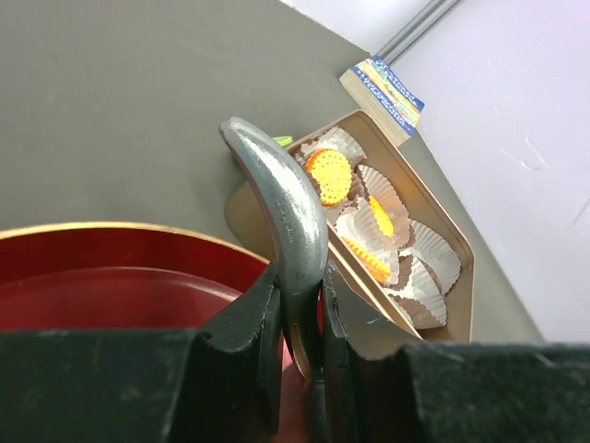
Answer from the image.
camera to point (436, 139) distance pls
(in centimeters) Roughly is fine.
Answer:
69 centimeters
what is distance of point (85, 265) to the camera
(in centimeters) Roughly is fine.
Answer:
15 centimeters
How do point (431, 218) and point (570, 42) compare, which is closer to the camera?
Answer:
Point (431, 218)
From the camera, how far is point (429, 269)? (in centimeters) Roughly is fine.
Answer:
33 centimeters
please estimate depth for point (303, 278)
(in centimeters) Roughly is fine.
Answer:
11 centimeters
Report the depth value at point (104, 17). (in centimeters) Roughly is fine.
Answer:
25 centimeters
